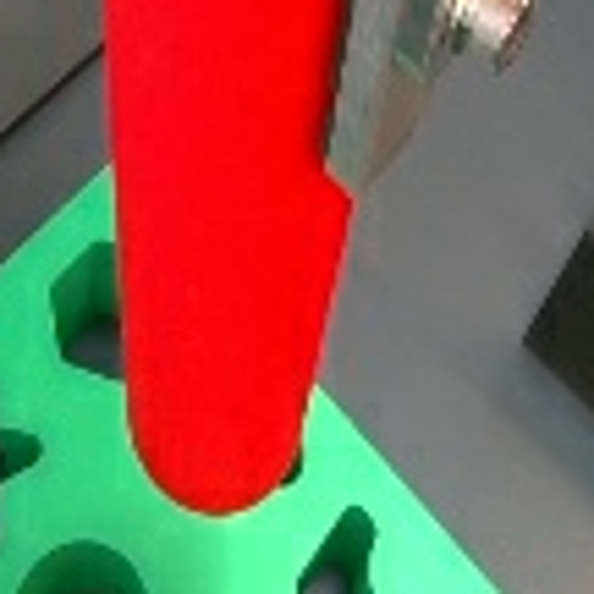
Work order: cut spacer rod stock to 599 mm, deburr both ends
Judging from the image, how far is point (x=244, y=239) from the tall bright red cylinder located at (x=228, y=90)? 0.028 metres
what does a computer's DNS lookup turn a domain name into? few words an IP address
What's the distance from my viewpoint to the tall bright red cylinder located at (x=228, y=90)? 0.129 metres
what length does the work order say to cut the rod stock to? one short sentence The rod stock should be cut to 599 mm.
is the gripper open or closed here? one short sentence I can't tell from this view whether the gripper is open or closed.
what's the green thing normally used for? holding or sorting matching shapes
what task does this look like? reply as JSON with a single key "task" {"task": "fitting shaped pieces into matching holes"}
